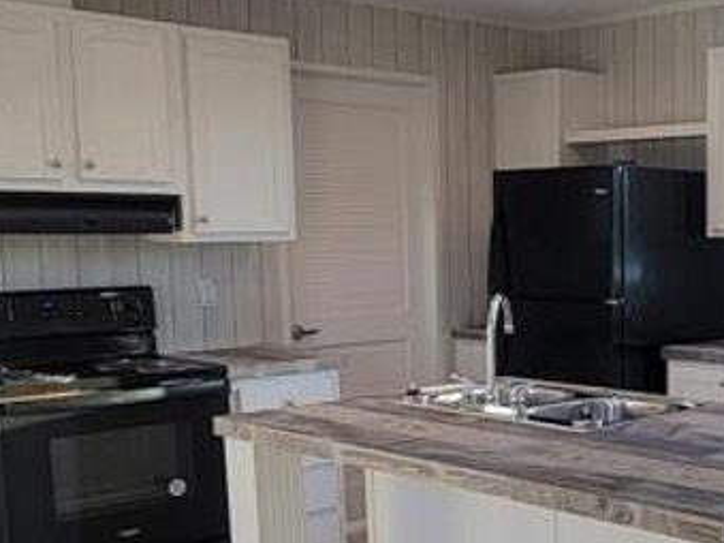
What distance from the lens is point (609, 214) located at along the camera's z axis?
487 cm

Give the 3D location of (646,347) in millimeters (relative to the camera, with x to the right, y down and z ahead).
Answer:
(1169, 304, 4849)

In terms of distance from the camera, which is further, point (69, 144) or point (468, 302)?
point (468, 302)

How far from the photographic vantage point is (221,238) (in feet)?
15.7

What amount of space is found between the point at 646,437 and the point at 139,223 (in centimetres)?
234

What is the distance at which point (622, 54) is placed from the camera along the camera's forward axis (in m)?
5.56

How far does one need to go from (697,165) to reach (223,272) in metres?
2.06

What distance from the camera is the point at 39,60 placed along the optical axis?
4404 millimetres

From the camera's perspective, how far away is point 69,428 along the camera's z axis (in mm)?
4171

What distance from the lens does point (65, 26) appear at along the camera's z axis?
4452 millimetres

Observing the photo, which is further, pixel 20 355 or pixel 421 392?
pixel 20 355

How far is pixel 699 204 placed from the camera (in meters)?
5.04

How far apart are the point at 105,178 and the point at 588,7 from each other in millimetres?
2230

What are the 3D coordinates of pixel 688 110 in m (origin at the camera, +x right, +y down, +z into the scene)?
(1.44, -0.73, 5.22)

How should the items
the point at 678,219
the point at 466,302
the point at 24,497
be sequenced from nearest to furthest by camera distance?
the point at 24,497 < the point at 678,219 < the point at 466,302

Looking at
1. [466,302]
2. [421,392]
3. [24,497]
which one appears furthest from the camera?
[466,302]

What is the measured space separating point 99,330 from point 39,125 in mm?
784

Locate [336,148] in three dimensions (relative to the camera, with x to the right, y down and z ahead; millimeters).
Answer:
(-59, -524, 5504)

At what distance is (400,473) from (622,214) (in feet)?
8.04

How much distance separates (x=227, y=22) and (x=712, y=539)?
145 inches

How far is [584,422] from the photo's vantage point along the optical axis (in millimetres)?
2918

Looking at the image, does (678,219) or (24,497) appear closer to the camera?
(24,497)

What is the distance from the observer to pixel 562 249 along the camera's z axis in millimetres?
5095
